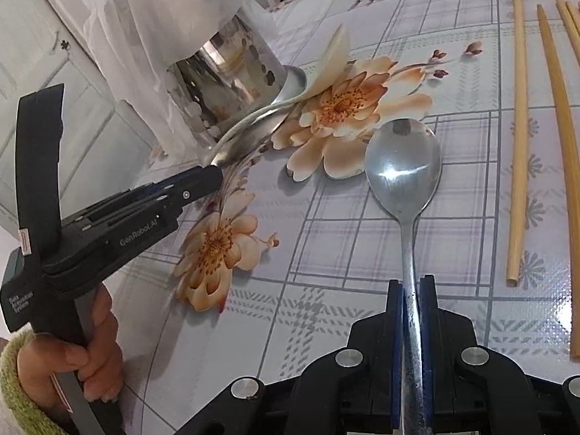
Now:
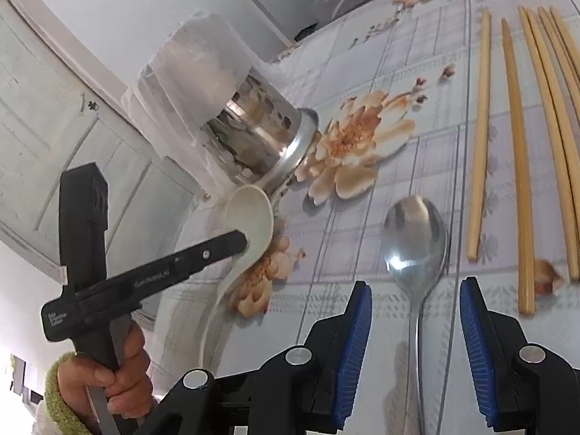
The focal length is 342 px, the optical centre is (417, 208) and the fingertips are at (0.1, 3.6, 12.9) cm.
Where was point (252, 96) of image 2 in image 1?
[236, 42]
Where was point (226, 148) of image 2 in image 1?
[194, 99]
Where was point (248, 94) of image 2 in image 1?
[231, 38]
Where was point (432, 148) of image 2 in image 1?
[455, 132]
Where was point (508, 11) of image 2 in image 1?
out of view
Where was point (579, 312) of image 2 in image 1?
out of view
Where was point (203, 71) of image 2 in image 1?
[184, 0]
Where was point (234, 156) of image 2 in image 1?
[202, 109]
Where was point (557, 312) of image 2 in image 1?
out of view
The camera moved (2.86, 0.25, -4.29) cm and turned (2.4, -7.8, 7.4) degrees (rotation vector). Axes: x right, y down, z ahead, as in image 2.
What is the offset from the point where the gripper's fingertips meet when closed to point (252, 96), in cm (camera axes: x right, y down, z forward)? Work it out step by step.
In image 1: (236, 42)
Lens distortion: too large to triangulate
Depth by eye ≈ 25.6 cm
Right of the camera ≈ -14.1 cm
Down from the camera ≈ -9.5 cm
Offset = (right, down, depth) - fingertips = (-14.1, -9.5, 25.6) - (0.1, 3.6, 12.9) = (-14.2, -13.1, 12.7) cm
Between the fingers? no
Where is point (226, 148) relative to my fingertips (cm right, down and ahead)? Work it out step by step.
In image 1: (194, 99)
Lens distortion: too large to triangulate
Depth by eye ≈ 25.8 cm
Right of the camera ≈ -16.5 cm
Down from the camera ≈ -5.1 cm
Offset = (right, down, depth) - fingertips = (-16.5, -5.1, 25.8) - (0.1, 3.6, 12.9) = (-16.6, -8.7, 12.9) cm
Between the fingers? no
